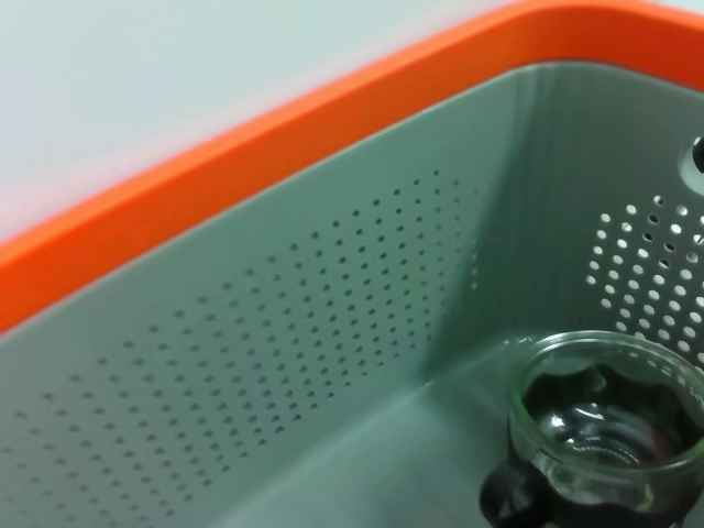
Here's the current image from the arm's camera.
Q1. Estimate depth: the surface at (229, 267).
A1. Approx. 245 mm.

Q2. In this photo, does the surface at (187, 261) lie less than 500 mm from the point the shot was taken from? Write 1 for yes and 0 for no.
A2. 1

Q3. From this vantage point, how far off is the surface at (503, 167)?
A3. Approx. 302 mm.

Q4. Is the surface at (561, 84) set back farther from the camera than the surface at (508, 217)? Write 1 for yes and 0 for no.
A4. 0

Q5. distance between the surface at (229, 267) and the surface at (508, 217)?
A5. Approx. 147 mm.

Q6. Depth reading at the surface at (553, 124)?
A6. Approx. 288 mm.

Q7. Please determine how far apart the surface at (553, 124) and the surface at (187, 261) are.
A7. Approx. 165 mm.

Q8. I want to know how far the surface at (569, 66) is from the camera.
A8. Approx. 270 mm.

